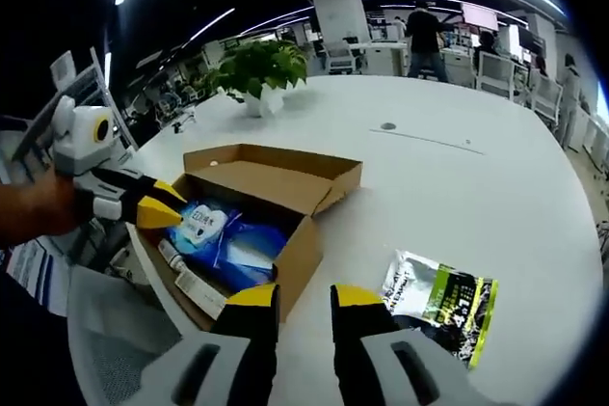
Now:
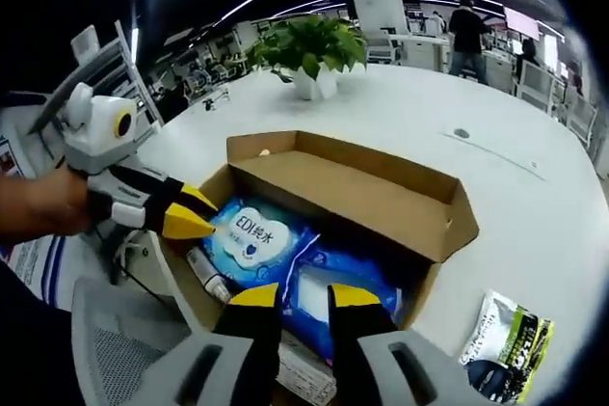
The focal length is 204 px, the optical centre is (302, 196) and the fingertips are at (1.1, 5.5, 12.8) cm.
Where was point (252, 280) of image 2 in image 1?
[200, 252]
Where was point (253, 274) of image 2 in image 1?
[201, 248]
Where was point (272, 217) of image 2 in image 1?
[215, 208]
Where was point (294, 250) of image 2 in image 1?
[224, 225]
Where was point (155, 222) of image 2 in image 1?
[131, 214]
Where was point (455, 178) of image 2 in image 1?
[357, 161]
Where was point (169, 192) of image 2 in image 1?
[142, 187]
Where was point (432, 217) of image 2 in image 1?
[321, 189]
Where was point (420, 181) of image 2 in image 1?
[326, 168]
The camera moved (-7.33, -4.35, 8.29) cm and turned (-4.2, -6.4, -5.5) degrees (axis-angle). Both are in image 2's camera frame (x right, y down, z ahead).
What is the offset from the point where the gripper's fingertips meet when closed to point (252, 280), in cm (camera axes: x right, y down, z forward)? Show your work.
Same point in image 1: (200, 252)
Lens distortion: significant, but it mostly cancels in the depth
Corrected for the turn = (200, 252) rotated by (4.2, 6.4, 5.5) degrees = (225, 226)
Parallax in y = 226 − 280 = -54 px
Pixels from centre = 226 − 196 = 30 px
Depth = (focal length × move down − pixels from centre × move ahead) / parallax = (204 × (-4.35) − 30 × 8.29) / (-54) = (-887.4 − 248.7) / (-54) = -1136.1 / (-54) = 21.0 cm
Right of the camera ≈ -5.6 cm
Down from the camera ≈ 9.5 cm
Offset = (right, down, depth) − fingertips = (-5.6, 9.5, 21.0) − (1.1, 5.5, 12.8) = (-6.7, 4.0, 8.2) cm
Is that point where the fingertips would close? no
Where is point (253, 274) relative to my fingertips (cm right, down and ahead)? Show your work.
Same point in image 1: (201, 248)
Lens distortion: significant, but it mostly cancels in the depth
Corrected for the turn = (201, 248) rotated by (4.2, 6.4, 5.5) degrees = (226, 222)
Parallax in y = 222 − 274 = -52 px
Pixels from centre = 222 − 196 = 26 px
Depth = (focal length × move down − pixels from centre × move ahead) / parallax = (204 × (-4.35) − 26 × 8.29) / (-52) = (-887.4 − 215.54) / (-52) = -1102.94 / (-52) = 21.2 cm
Right of the camera ≈ -5.4 cm
Down from the camera ≈ 8.8 cm
Offset = (right, down, depth) − fingertips = (-5.4, 8.8, 21.2) − (1.1, 5.5, 12.8) = (-6.5, 3.3, 8.4) cm
Is that point where the fingertips would close? no
